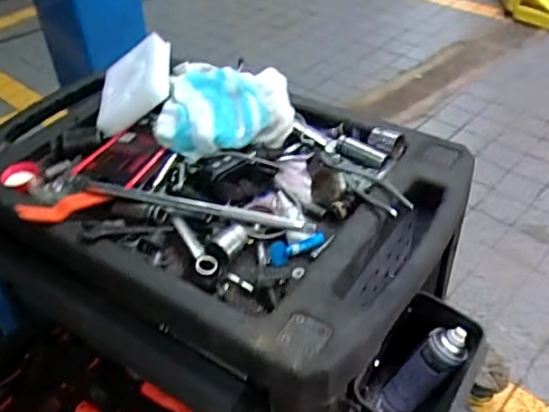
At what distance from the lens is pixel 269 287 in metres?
0.679

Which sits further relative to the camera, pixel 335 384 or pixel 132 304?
pixel 132 304

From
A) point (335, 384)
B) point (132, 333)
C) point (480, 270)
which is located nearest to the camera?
point (335, 384)

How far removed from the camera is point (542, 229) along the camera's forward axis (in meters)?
2.089

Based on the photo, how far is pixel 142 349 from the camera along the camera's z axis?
698mm

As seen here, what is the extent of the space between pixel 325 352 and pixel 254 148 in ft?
1.235

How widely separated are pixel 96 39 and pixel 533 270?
1549 mm

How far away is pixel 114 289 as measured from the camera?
2.347 ft

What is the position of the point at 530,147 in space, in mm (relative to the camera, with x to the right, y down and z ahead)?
(1068, -244, 2400)

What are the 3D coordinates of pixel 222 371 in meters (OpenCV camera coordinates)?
(-0.061, 0.192, 0.660)

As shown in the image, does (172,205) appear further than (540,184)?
No

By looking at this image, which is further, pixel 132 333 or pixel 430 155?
pixel 430 155

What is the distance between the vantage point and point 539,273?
1.926 metres

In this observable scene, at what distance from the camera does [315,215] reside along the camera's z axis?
2.585 ft

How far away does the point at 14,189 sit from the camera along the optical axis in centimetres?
85.2

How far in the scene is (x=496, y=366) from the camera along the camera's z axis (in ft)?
5.154

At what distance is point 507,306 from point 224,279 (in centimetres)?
136.3

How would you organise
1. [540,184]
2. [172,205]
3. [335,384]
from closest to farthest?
1. [335,384]
2. [172,205]
3. [540,184]

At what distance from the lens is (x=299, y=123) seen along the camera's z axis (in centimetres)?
93.8

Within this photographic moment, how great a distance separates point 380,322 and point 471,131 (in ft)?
6.710

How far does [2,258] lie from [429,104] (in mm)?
2320

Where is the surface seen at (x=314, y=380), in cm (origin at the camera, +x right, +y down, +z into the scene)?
(4.1, 18.1, 59.1)

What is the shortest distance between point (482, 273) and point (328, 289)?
140.3 centimetres
